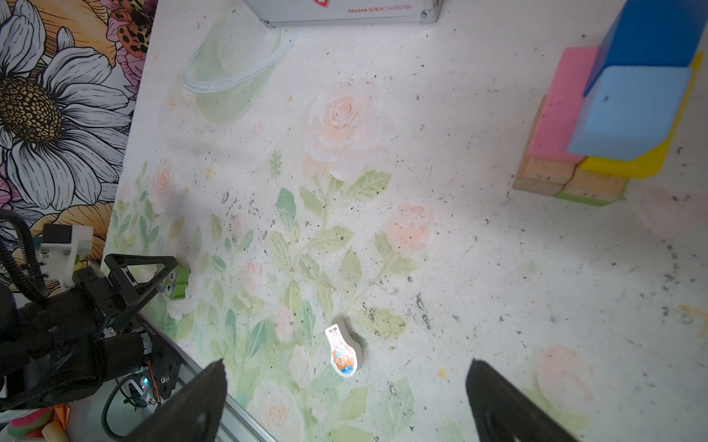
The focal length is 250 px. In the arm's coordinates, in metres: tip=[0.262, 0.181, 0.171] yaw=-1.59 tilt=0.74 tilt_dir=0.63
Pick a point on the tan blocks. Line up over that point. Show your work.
Tan blocks: at (571, 180)
Spot straight below the gripper: (425, 305)
Error right in the image ≈ 0.102 m
Error up in the image ≈ 0.089 m
Image right, in the arm's axes = (cos(yaw), sin(yaw)) = (cos(-1.59), sin(-1.59)) = (-0.019, -1.000)
Image up, in the arm's axes = (-sin(yaw), cos(yaw)) = (1.000, -0.019)
Move = error right · image right + error up · image up = 0.102 · (-0.019, -1.000) + 0.089 · (1.000, -0.019) = (0.087, -0.104) m
Goal = tip + move = (0.262, 0.181) + (0.087, -0.104) = (0.349, 0.077) m
Length of the move = √(0.087² + (-0.104)²) = 0.136 m
Lined up before the move (within 0.02 m)? 0.136 ≥ 0.02, so no
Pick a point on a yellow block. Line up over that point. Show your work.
Yellow block: at (628, 164)
Spot straight below the gripper: (425, 305)
Error right in the image ≈ 0.122 m
Error up in the image ≈ 0.089 m
Image right, in the arm's axes = (cos(yaw), sin(yaw)) = (cos(-1.59), sin(-1.59)) = (-0.019, -1.000)
Image up, in the arm's axes = (-sin(yaw), cos(yaw)) = (1.000, -0.019)
Move = error right · image right + error up · image up = 0.122 · (-0.019, -1.000) + 0.089 · (1.000, -0.019) = (0.087, -0.124) m
Goal = tip + move = (0.262, 0.181) + (0.087, -0.124) = (0.349, 0.057) m
Length of the move = √(0.087² + (-0.124)²) = 0.151 m
Lined up before the move (within 0.02 m)? 0.151 ≥ 0.02, so no
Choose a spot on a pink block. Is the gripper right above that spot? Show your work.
Pink block: at (562, 103)
Spot straight below the gripper: (425, 305)
Error right in the image ≈ 0.097 m
Error up in the image ≈ 0.130 m
Image right, in the arm's axes = (cos(yaw), sin(yaw)) = (cos(-1.59), sin(-1.59)) = (-0.019, -1.000)
Image up, in the arm's axes = (-sin(yaw), cos(yaw)) = (1.000, -0.019)
Move = error right · image right + error up · image up = 0.097 · (-0.019, -1.000) + 0.130 · (1.000, -0.019) = (0.128, -0.099) m
Goal = tip + move = (0.262, 0.181) + (0.128, -0.099) = (0.390, 0.082) m
Length of the move = √(0.128² + (-0.099)²) = 0.162 m
Lined up (within 0.02 m)? 0.162 ≥ 0.02, so no
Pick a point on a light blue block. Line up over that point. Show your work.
Light blue block: at (632, 107)
Spot straight below the gripper: (425, 305)
Error right in the image ≈ 0.113 m
Error up in the image ≈ 0.106 m
Image right, in the arm's axes = (cos(yaw), sin(yaw)) = (cos(-1.59), sin(-1.59)) = (-0.019, -1.000)
Image up, in the arm's axes = (-sin(yaw), cos(yaw)) = (1.000, -0.019)
Move = error right · image right + error up · image up = 0.113 · (-0.019, -1.000) + 0.106 · (1.000, -0.019) = (0.104, -0.115) m
Goal = tip + move = (0.262, 0.181) + (0.104, -0.115) = (0.366, 0.066) m
Length of the move = √(0.104² + (-0.115)²) = 0.155 m
Lined up before the move (within 0.02 m)? 0.155 ≥ 0.02, so no
